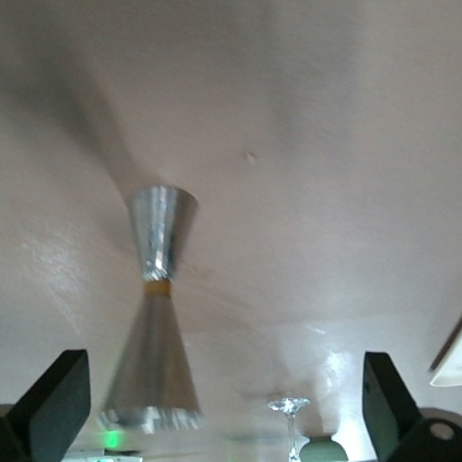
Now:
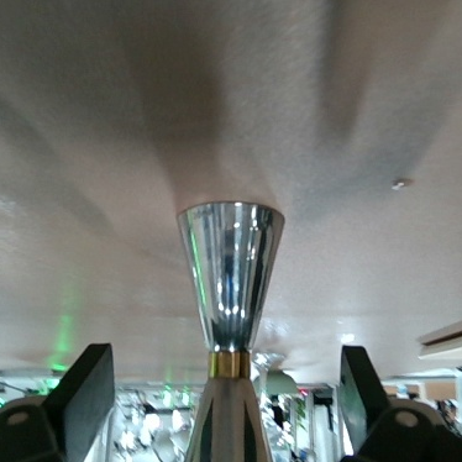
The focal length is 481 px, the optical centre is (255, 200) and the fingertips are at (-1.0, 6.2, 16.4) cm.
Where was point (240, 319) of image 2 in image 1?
[160, 260]
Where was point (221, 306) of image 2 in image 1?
[149, 255]
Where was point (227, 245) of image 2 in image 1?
[152, 213]
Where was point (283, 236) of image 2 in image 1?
[201, 215]
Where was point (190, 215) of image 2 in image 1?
[133, 200]
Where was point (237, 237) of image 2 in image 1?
[156, 206]
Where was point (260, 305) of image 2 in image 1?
[181, 254]
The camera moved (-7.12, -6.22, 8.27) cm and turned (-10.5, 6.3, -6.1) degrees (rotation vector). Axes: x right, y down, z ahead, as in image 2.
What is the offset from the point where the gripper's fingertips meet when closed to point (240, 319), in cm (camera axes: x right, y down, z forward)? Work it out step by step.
In image 1: (160, 260)
Lens distortion: small
With the camera's turn undone = (160, 260) rotated by (10.5, -6.3, 6.1) degrees = (103, 158)
Shift in y = 158 - 319 = -161 px
Pixels from centre = 158 - 200 = -42 px
Depth = (focal length * move down - pixels from centre * move ahead) / shift = (481 * (-6.22) - (-42) * 8.27) / (-161) = (-2991.82 - (-347.34)) / (-161) = -2644.48 / (-161) = 16.4 cm
Right of the camera = (x - centre x) * depth / focal length = (240 - 255) * 16.4 / 481 = -0.5 cm
Down from the camera = (y - centre y) * depth / focal length = (319 - 200) * 16.4 / 481 = 4.1 cm
From the fingertips = (right, down, depth) - fingertips = (-0.5, 4.1, 16.4) - (-1.0, 6.2, 16.4) = (0.5, -2.1, 0.0) cm
Between the fingers? no
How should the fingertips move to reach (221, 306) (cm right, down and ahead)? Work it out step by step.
In image 1: (149, 255)
Lens distortion: small
With the camera's turn undone = (149, 255) rotated by (10.5, -6.3, 6.1) degrees = (91, 152)
Shift in y = 152 - 306 = -154 px
Pixels from centre = 152 - 200 = -48 px
Depth = (focal length * move down - pixels from centre * move ahead) / shift = (481 * (-6.22) - (-48) * 8.27) / (-154) = (-2991.82 - (-396.96)) / (-154) = -2594.86 / (-154) = 16.8 cm
Right of the camera = (x - centre x) * depth / focal length = (221 - 255) * 16.8 / 481 = -1.2 cm
Down from the camera = (y - centre y) * depth / focal length = (306 - 200) * 16.8 / 481 = 3.7 cm
From the fingertips = (right, down, depth) - fingertips = (-1.2, 3.7, 16.8) - (-1.0, 6.2, 16.4) = (-0.2, -2.5, 0.4) cm
Between the fingers? no
